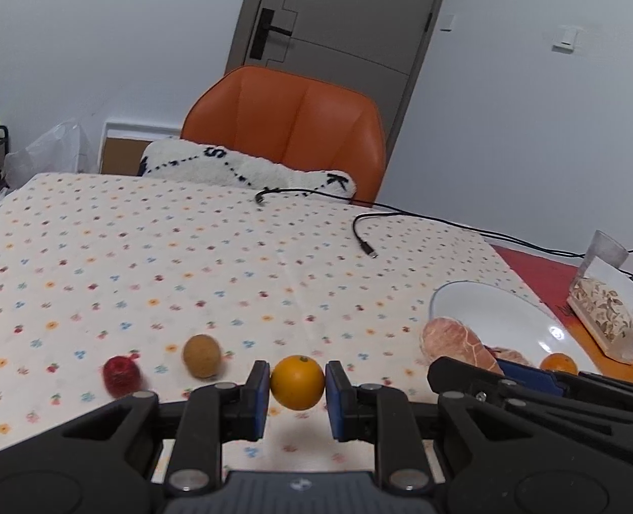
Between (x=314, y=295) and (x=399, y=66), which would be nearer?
(x=314, y=295)

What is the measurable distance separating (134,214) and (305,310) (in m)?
0.21

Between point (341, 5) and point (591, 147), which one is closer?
point (591, 147)

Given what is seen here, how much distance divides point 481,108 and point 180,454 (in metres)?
1.49

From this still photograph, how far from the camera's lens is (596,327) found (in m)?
0.43

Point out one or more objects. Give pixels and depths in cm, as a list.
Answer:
- white cushion (248, 166): 77.8 cm
- tissue box (607, 312): 42.1 cm
- red berry-like fruit (122, 376): 17.7 cm
- brown kiwi (201, 355): 20.9 cm
- orange chair (288, 120): 86.6 cm

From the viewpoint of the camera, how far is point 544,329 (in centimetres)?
34.2

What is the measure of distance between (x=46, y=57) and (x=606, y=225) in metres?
2.10

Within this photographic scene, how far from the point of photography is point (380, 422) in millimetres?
84

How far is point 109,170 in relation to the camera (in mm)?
1409

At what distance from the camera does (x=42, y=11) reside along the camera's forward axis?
1017 millimetres

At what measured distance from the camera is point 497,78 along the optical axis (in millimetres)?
1163

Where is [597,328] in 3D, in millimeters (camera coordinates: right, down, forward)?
(411, 95, 428)

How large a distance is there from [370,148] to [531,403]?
761mm

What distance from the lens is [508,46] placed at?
3.616 ft

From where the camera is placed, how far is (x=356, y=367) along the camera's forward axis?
265 millimetres

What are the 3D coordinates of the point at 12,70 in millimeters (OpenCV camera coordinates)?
(-1319, -859, 1095)

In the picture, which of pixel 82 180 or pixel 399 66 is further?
pixel 399 66
